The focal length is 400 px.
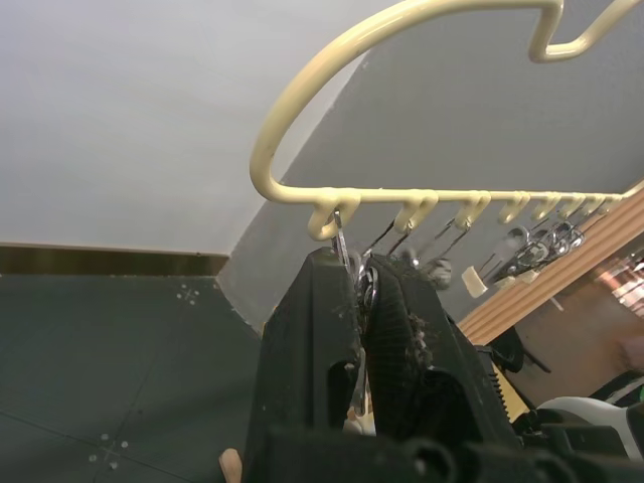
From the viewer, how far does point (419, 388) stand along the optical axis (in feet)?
0.209

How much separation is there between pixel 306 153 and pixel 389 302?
952 millimetres

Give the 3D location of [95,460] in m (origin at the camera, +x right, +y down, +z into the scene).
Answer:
(-0.446, 0.435, 0.781)

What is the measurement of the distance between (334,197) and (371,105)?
0.852 metres

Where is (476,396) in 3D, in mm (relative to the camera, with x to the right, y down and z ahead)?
(25, 25, 63)

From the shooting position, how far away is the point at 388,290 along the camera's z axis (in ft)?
0.267

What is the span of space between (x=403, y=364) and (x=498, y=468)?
2.0cm

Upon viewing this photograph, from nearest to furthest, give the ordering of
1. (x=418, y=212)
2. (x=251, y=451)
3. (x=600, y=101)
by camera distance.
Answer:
(x=251, y=451)
(x=418, y=212)
(x=600, y=101)

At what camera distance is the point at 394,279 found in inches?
3.23

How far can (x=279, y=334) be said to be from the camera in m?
0.072

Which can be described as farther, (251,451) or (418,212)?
(418,212)

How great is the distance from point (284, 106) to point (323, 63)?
0.012 metres

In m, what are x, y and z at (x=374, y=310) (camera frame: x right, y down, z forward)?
(0.012, 0.014, 0.083)

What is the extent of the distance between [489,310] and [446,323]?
0.635m

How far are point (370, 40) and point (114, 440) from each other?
38.61 inches

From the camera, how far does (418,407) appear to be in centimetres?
6.5

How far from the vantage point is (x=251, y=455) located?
0.205 feet

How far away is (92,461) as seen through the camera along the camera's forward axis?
2.551ft

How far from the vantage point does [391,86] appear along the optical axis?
0.864 m

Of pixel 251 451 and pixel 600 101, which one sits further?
pixel 600 101

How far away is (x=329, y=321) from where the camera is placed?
68 millimetres

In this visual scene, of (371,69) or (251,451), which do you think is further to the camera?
(371,69)

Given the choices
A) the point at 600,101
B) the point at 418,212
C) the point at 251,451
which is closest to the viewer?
the point at 251,451
